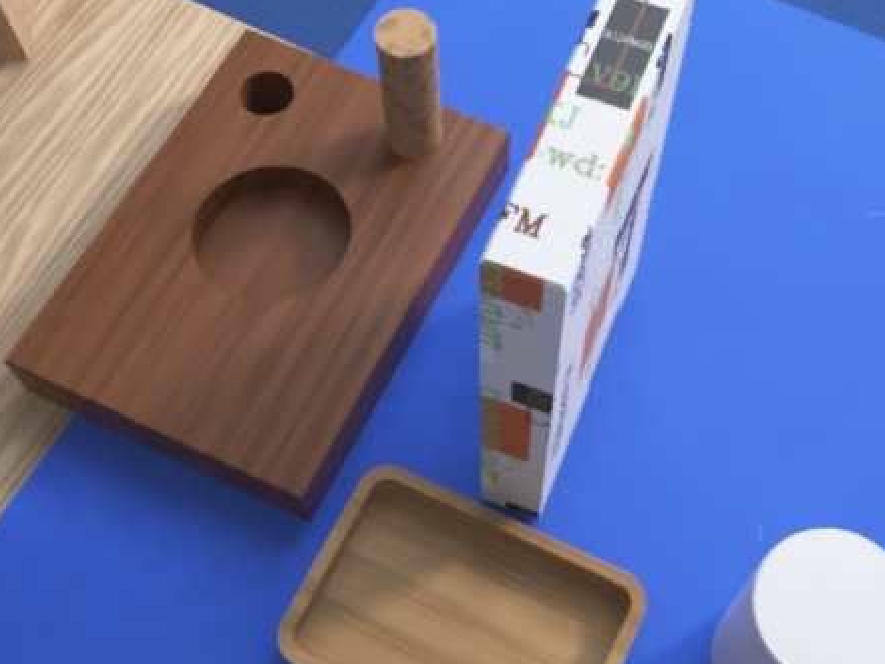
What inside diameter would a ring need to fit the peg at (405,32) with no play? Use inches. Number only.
0.6
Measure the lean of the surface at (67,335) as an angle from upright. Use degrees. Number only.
90
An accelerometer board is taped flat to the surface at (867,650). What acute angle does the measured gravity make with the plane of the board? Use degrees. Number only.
90
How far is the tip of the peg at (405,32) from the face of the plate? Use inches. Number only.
1.6
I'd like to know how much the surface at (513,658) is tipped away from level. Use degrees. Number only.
0
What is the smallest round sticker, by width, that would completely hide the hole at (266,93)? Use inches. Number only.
0.6
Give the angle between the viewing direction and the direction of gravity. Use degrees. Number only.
27
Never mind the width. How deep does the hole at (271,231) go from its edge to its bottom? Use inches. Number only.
0.4
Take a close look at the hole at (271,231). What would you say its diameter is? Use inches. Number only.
1.6
